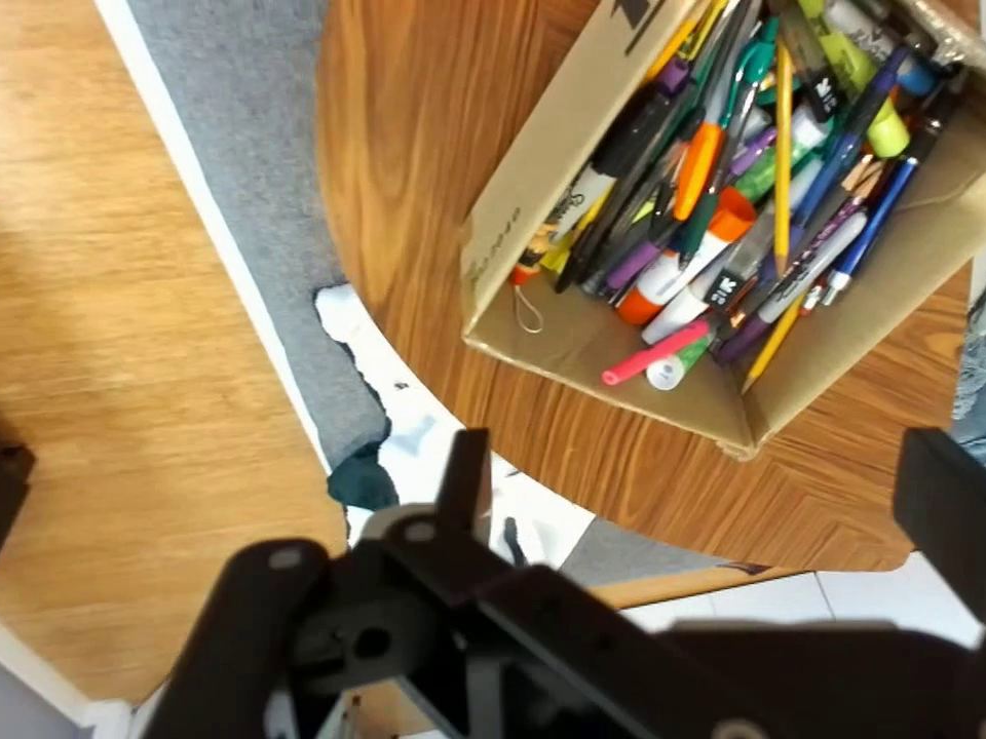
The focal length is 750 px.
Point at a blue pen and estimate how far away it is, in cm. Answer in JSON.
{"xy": [874, 93], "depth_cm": 34.8}
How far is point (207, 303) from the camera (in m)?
1.57
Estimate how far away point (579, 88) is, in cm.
35.4
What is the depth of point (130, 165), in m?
1.34
